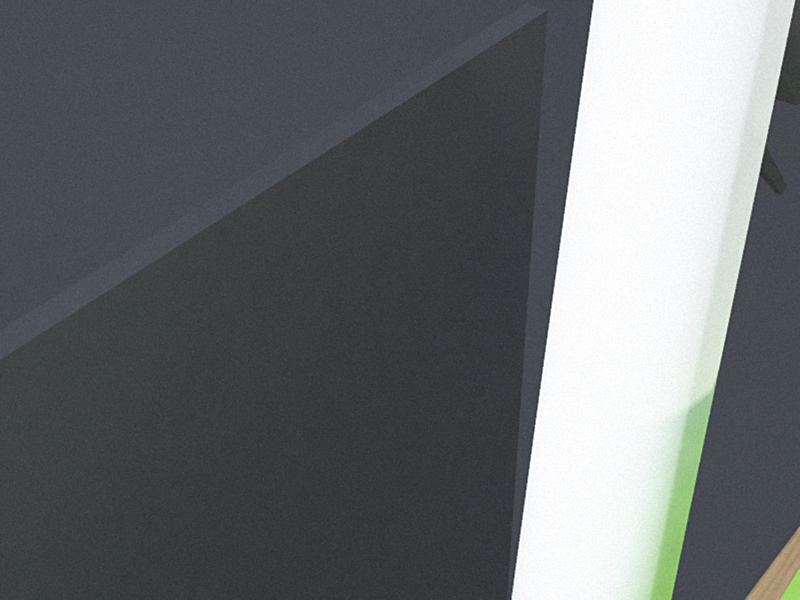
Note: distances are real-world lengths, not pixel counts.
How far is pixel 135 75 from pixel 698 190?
2.54 m

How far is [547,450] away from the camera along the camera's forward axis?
413mm

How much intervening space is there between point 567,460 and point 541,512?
0.03 meters

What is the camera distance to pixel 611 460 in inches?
15.69

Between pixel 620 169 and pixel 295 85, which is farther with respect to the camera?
pixel 295 85

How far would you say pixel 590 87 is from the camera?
365 mm

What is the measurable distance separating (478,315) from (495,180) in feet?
0.42

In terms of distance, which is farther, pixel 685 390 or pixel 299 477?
pixel 299 477

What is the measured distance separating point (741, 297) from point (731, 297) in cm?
188.4

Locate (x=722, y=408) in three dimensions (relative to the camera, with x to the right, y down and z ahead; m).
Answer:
(0.450, 0.151, 2.012)

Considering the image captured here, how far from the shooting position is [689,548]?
70.85 inches

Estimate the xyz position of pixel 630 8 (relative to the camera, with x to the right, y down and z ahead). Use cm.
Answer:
(5.5, -7.0, 34.4)

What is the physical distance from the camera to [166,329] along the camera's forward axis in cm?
88.3

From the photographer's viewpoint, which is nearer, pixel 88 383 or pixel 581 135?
pixel 581 135

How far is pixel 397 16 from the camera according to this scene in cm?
300.4

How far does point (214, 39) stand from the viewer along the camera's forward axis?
291.7 cm

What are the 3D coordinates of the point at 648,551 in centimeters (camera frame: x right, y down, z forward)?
(7.2, 7.2, 41.5)

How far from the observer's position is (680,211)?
1.184 ft

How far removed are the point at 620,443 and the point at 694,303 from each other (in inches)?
1.82

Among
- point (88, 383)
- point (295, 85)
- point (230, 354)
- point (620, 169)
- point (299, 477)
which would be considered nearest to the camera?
point (620, 169)

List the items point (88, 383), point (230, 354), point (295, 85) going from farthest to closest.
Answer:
1. point (295, 85)
2. point (230, 354)
3. point (88, 383)

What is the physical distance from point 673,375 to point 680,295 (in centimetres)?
2.5

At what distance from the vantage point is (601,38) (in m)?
0.36
